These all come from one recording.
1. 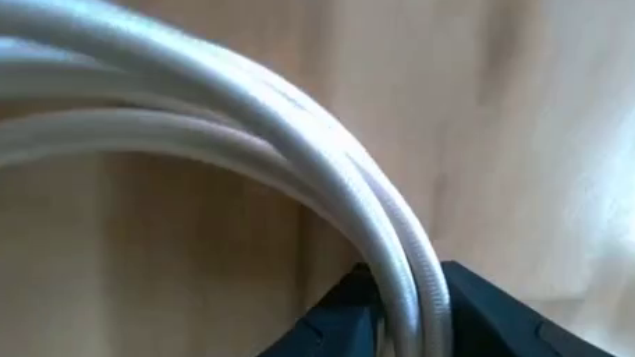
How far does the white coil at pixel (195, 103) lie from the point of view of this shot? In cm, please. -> 7.6
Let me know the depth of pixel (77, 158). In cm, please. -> 8.7
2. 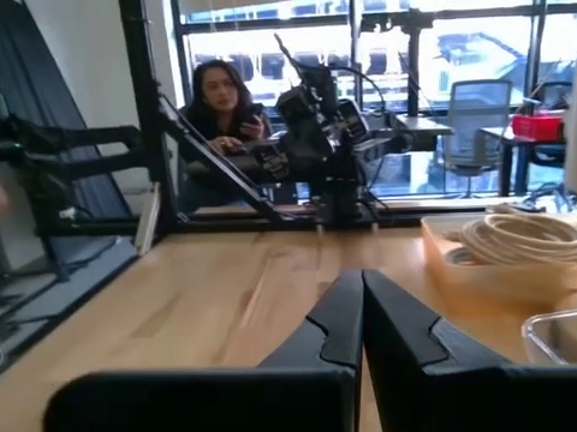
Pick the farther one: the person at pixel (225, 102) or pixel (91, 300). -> person at pixel (225, 102)
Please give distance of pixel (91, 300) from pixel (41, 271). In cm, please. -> 282.6
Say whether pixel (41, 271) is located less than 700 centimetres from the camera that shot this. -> Yep.
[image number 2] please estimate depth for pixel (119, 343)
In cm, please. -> 46.0
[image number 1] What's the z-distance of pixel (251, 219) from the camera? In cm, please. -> 9.8
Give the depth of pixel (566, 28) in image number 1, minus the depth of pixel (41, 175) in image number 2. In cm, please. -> -69.9
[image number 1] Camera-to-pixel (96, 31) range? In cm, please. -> 7.0
